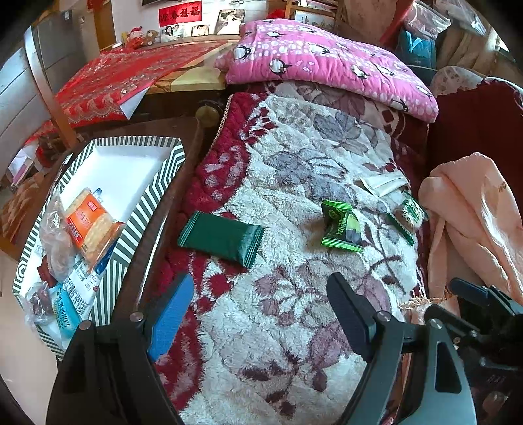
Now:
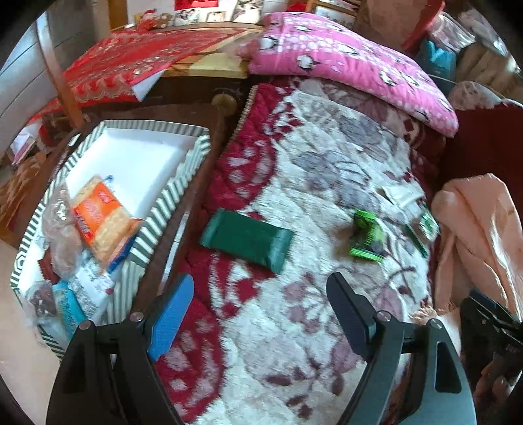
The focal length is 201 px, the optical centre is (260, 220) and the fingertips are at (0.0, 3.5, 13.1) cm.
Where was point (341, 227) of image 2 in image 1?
[314, 220]
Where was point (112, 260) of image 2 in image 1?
[99, 261]
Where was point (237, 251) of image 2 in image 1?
[211, 249]
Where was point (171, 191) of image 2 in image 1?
[149, 197]
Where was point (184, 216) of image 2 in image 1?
[163, 220]
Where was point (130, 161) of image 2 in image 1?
[117, 173]
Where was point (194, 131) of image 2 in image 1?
[170, 142]
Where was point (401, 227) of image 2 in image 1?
[382, 216]
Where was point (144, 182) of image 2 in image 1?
[128, 192]
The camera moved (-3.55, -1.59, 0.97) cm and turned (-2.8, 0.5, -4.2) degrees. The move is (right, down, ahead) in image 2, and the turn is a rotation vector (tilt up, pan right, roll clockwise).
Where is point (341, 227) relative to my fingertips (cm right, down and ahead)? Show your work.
Match in image 1: (314, 220)
Lens distortion: too large to triangulate
Estimated depth ≈ 23.8 cm
Right of the camera ≈ 10.1 cm
Down from the camera ≈ 0.9 cm
From the fingertips = (right, down, depth) - fingertips = (10.1, 0.9, 23.8) - (0.0, 3.5, 13.1) = (10.1, -2.6, 10.7) cm
If I closed now, would that point be between the fingertips? no
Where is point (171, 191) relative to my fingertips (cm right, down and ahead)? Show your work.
Match in image 1: (149, 197)
Lens distortion: too large to triangulate
Estimated depth ≈ 19.5 cm
Right of the camera ≈ -9.4 cm
Down from the camera ≈ -3.0 cm
From the fingertips = (right, down, depth) - fingertips = (-9.4, -3.0, 19.5) - (0.0, 3.5, 13.1) = (-9.4, -6.5, 6.4) cm
If I closed now, would that point be between the fingertips? no
